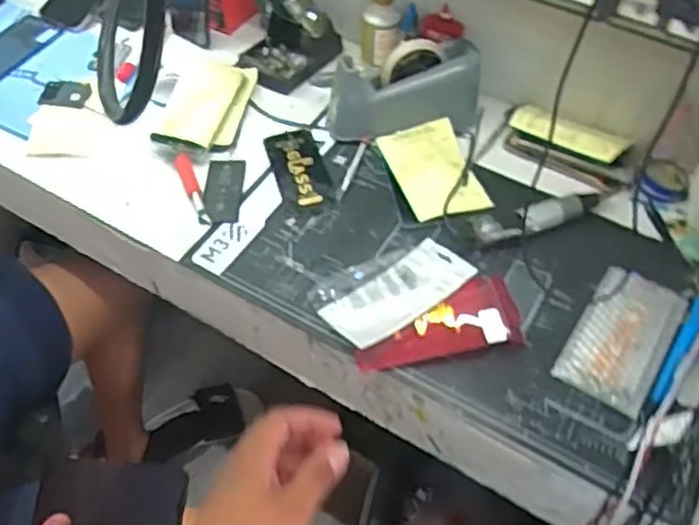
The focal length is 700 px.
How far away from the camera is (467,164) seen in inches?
35.10

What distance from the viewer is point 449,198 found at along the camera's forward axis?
2.818ft

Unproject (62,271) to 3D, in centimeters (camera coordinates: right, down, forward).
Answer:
(-44.4, 1.5, 107.6)

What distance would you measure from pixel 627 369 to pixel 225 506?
467 millimetres

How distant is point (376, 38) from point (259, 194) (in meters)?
0.286

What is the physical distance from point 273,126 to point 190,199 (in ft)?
0.521

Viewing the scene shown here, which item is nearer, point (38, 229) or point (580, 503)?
point (580, 503)

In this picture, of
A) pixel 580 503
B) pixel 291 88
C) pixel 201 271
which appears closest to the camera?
pixel 580 503

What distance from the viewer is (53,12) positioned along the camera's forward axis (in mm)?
1028

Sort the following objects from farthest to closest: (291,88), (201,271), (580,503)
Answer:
(291,88), (201,271), (580,503)

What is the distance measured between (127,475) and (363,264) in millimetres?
626

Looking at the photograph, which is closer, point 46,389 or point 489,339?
point 489,339

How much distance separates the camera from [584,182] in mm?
867

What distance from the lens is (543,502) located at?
29.42 inches

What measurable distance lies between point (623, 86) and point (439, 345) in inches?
16.90

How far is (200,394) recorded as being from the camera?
1.482 m

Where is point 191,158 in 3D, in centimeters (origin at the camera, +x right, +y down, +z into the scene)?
(-19.9, -13.1, 87.8)

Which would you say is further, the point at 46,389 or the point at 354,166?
the point at 46,389

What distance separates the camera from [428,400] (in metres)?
0.729

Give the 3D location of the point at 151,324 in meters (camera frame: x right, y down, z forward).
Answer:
(-0.414, 0.131, 1.456)

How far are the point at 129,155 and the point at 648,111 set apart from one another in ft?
2.166

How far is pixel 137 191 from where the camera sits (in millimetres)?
857

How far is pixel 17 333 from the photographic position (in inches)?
41.50
